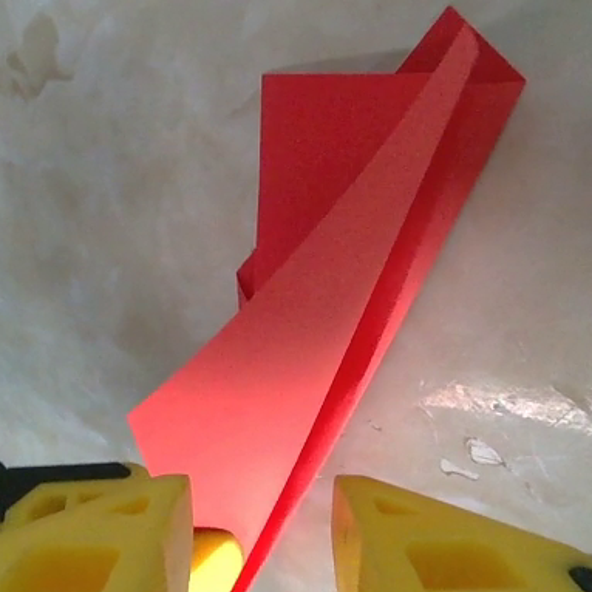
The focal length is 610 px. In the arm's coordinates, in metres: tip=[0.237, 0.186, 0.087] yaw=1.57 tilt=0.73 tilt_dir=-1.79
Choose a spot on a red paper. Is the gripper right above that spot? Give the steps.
Red paper: pixel (374, 200)
Spot straight below the gripper: (471, 345)
Error right in the image ≈ -0.008 m
Error up in the image ≈ 0.041 m
Image right, in the arm's axes = (cos(yaw), sin(yaw)) = (cos(1.57), sin(1.57)) = (0.001, 1.000)
Image up, in the arm's axes = (-sin(yaw), cos(yaw)) = (-1.000, 0.001)
Move = error right * image right + error up * image up = -0.008 * (0.001, 1.000) + 0.041 * (-1.000, 0.001) = (-0.041, -0.008) m
Goal = tip + move = (0.237, 0.186) + (-0.041, -0.008) = (0.196, 0.178) m
Distance to move = sqrt((-0.041)^2 + (-0.008)^2) = 0.042 m
Lined up (within 0.02 m)? 0.042 >= 0.02, so no
